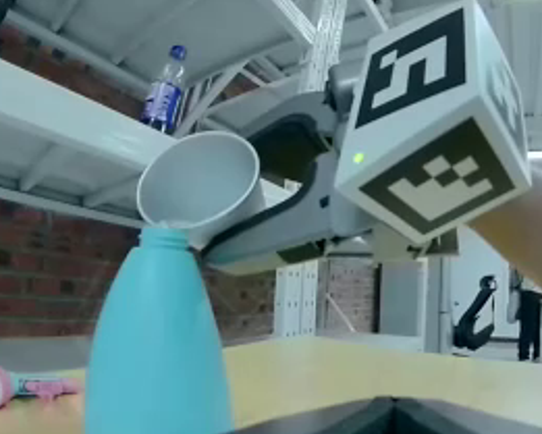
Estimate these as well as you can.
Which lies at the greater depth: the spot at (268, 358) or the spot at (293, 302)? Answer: the spot at (293, 302)
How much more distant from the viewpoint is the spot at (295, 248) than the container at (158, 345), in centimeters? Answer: Estimated 3 centimeters.
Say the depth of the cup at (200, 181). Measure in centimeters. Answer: Its depth is about 24 centimeters.
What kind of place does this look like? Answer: An indoor workshop or lab
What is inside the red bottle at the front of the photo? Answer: The bottle at the front is turquoise, not red, and its contents can't be seen.
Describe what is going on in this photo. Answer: A gripper with black-and-white square markers on a white block is holding a pale cup tilted at the mouth of a turquoise bottle, as if pouring. A clear plastic bottle with a blue cap and label stands on a white shelf above, and a pink item lies on the table at the left. Behind them are a brick wall, metal framing, and part of a person at the far right.
